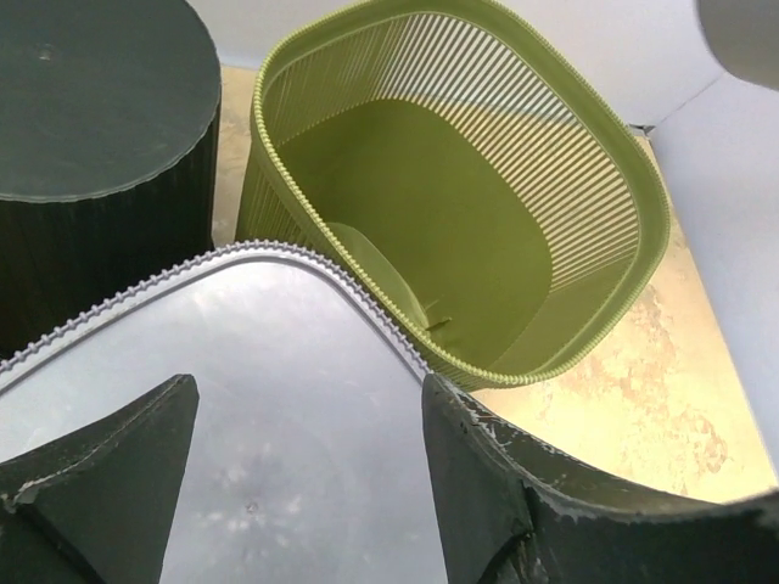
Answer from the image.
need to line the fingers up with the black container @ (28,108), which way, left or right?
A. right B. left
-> B
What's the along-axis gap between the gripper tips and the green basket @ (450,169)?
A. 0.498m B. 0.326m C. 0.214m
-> B
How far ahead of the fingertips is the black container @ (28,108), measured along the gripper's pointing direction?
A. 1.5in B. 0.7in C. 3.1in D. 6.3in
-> D
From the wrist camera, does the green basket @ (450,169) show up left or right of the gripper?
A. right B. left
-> A
